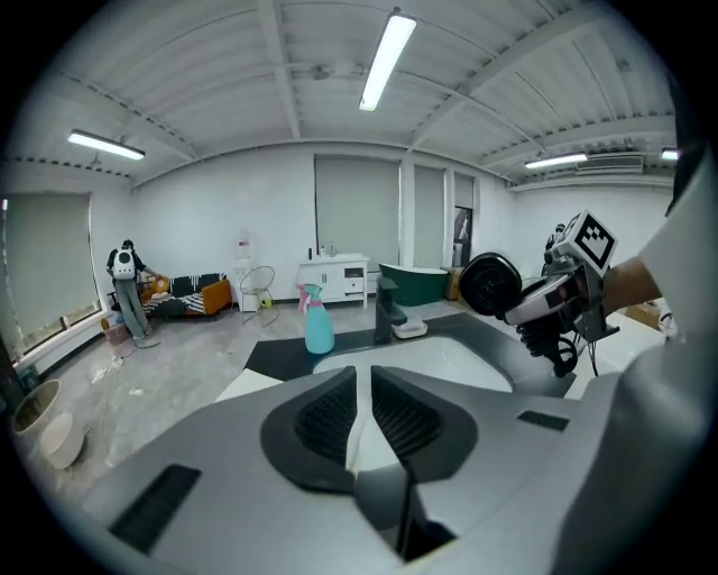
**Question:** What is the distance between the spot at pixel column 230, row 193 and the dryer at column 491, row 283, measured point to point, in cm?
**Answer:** Approx. 340.4 cm

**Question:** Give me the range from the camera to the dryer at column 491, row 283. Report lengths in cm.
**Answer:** Approx. 15.9 cm

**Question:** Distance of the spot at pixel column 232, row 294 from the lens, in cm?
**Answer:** Approx. 256.8 cm

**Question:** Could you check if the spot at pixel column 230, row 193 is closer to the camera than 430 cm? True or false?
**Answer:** True

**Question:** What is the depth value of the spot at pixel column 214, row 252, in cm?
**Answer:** Approx. 234.0 cm

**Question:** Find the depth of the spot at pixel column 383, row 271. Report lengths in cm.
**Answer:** Approx. 263.2 cm

